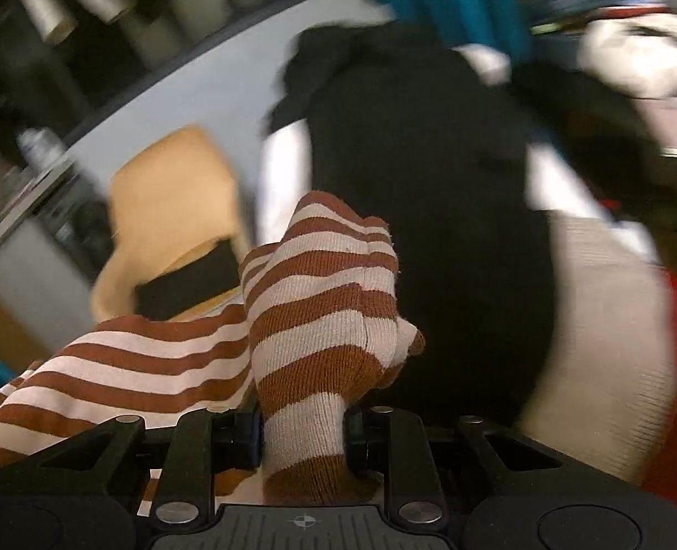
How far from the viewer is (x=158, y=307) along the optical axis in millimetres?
1120

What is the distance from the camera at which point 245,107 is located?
2.114 metres

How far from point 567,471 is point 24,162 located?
112.56 inches

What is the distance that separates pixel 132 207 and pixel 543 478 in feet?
4.882

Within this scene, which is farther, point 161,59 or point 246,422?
point 161,59

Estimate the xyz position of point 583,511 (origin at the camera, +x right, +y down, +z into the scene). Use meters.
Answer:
(0.041, 0.037, 0.051)

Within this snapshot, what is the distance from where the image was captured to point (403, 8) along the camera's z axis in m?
0.782

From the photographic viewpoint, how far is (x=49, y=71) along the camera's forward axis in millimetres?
1782

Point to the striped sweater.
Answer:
[319, 306]

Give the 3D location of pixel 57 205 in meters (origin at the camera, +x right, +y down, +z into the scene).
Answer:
(-1.423, -0.375, 1.746)

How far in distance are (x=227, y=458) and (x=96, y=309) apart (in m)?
1.214

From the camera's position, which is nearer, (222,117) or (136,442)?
(136,442)

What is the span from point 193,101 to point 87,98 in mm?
683

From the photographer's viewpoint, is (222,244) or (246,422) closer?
(246,422)

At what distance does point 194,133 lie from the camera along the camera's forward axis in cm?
127.7

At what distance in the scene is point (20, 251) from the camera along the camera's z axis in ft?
4.762

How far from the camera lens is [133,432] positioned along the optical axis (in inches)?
3.05

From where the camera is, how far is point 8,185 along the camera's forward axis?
1.887 m
